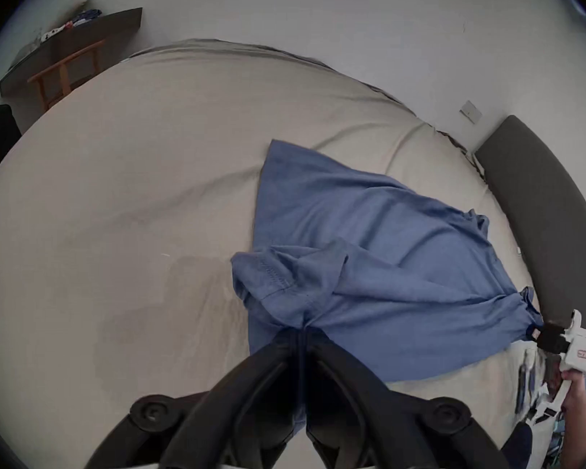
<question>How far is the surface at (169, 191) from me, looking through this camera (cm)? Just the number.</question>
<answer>20.8</answer>
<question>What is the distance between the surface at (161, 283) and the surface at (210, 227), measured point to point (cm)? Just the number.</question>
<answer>7.5</answer>
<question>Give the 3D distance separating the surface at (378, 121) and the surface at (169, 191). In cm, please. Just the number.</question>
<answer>60.6</answer>
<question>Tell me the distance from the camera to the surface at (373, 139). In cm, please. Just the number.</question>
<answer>43.9</answer>
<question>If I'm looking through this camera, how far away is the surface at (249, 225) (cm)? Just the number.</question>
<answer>21.9</answer>
